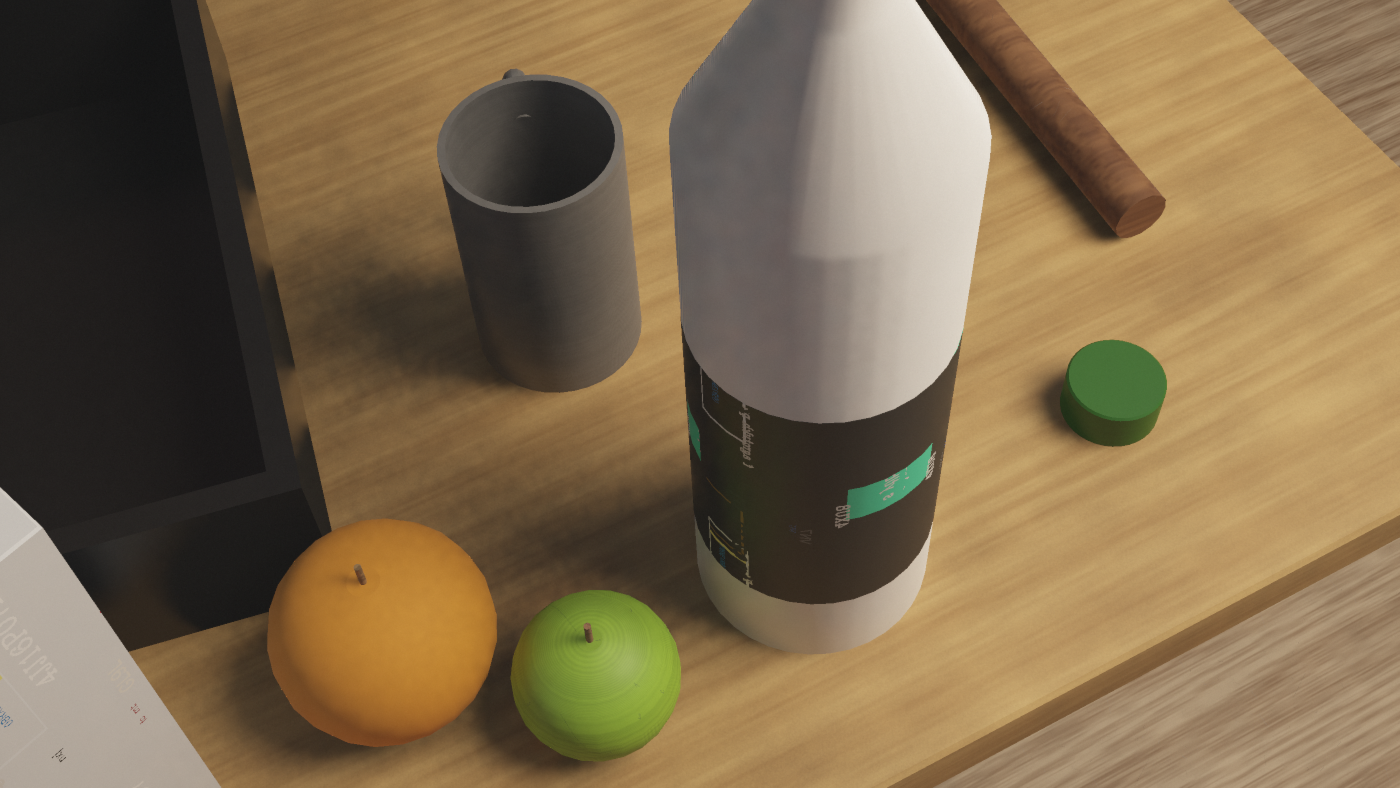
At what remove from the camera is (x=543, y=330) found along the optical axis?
26.59 inches

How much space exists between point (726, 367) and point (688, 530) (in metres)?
0.17

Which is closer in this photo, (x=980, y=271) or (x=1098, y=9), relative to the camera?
(x=980, y=271)

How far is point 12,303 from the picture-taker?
74.3 cm

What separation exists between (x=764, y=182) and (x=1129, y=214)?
33.1 centimetres

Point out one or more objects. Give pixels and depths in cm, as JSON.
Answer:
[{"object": "cylinder", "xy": [1113, 393], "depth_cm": 67.8}]

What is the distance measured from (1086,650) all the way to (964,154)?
252 mm

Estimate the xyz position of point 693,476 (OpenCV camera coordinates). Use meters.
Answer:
(-0.002, 0.029, 0.602)

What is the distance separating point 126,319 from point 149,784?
24.6 centimetres

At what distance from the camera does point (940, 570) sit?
2.161 feet

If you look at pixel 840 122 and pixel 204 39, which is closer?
pixel 840 122

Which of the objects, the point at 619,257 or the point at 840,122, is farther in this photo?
the point at 619,257

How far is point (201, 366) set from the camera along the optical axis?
720mm

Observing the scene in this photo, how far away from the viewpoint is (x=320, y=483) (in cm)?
68.6

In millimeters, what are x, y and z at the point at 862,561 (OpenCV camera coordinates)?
(55, 57, 587)

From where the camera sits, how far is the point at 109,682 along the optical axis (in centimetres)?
51.1

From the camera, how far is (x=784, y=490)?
0.55m

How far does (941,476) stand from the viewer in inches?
26.86
